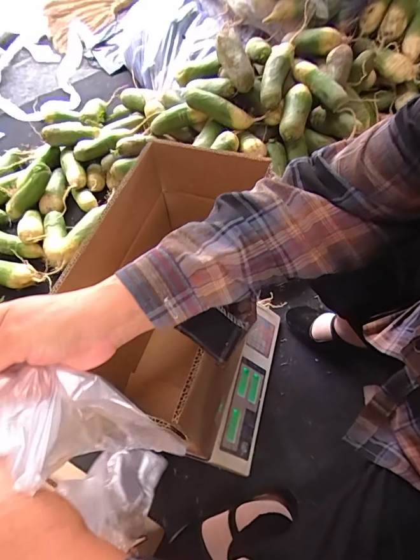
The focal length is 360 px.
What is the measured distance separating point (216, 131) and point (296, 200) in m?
0.697

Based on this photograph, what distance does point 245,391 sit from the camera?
70.0 cm

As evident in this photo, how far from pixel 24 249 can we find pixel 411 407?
0.894 m

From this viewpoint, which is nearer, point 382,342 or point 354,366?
point 382,342

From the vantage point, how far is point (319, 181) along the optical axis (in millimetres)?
299

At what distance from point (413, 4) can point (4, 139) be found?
135.4cm

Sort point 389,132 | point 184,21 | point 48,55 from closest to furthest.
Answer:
point 389,132 → point 184,21 → point 48,55

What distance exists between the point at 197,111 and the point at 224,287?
2.630ft

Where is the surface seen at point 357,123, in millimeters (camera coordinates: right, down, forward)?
(372, -395, 898)

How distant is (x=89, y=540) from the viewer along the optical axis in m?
0.271

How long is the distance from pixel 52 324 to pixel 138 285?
6.5 centimetres

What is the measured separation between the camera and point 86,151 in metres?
1.000

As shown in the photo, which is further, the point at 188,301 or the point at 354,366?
the point at 354,366

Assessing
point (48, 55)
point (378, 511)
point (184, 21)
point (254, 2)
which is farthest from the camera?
point (48, 55)

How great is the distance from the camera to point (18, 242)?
93.6cm

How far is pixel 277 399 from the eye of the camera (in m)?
0.733

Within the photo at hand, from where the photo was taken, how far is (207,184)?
53.6cm

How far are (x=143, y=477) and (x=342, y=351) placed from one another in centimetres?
51.8

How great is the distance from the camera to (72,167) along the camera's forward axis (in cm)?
100.2

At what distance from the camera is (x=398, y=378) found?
15.85 inches

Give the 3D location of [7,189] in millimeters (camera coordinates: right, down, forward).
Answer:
(-561, -252, 988)

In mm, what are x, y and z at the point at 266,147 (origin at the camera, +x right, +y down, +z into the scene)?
(147, -342, 916)
